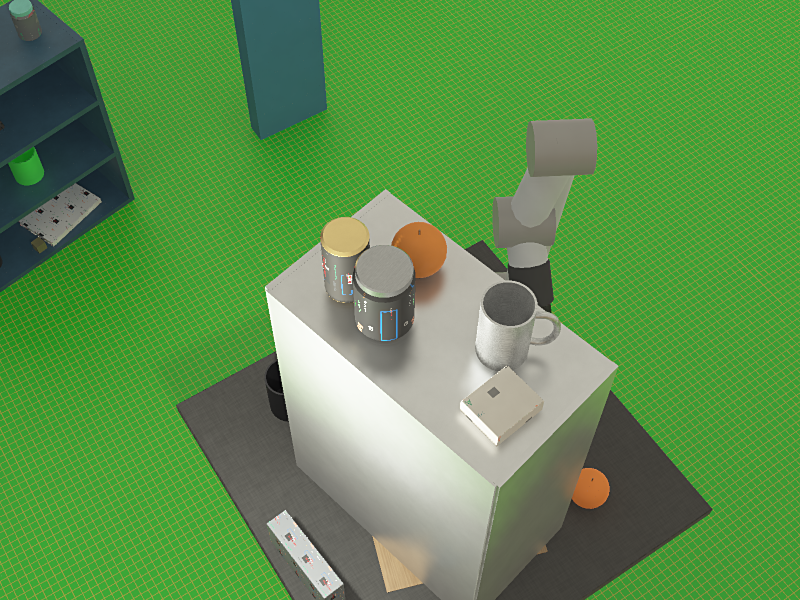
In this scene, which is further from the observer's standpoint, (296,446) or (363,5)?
(363,5)

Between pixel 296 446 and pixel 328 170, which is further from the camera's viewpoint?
pixel 328 170

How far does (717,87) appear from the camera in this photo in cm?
375.2

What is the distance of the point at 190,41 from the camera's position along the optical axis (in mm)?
3858

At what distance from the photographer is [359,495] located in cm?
186.8

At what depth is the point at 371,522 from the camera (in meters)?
1.922

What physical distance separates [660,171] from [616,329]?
64.0 cm

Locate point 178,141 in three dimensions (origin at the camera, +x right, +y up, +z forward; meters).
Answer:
(-0.735, 0.526, 3.604)

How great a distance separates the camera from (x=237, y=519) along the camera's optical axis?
2887mm

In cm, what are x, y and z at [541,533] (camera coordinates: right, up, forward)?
(24.2, -39.9, 185.6)

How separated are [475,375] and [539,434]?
0.120 m

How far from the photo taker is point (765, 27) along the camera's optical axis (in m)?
3.914

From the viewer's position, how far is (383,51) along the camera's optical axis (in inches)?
151.06

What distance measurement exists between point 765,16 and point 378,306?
119.95 inches

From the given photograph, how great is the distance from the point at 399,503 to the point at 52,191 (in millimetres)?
1886

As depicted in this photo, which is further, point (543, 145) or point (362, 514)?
point (362, 514)

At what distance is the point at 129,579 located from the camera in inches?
110.12
